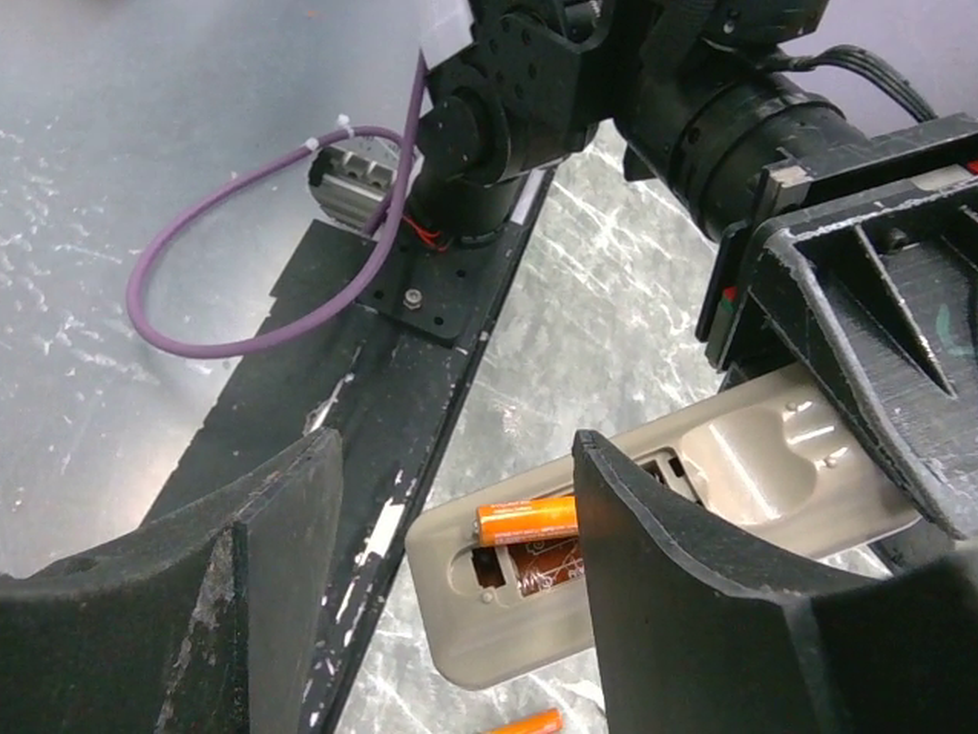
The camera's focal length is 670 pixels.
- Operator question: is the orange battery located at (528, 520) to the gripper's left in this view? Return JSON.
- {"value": false}
